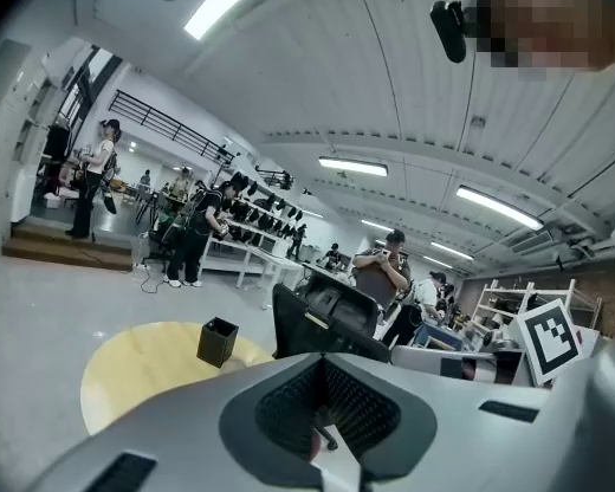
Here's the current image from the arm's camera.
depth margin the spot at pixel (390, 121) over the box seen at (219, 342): 1.4 metres
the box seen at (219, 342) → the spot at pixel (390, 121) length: 2.6 metres
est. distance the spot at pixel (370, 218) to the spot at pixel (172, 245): 4.6 metres
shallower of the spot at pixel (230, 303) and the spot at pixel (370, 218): The spot at pixel (230, 303)
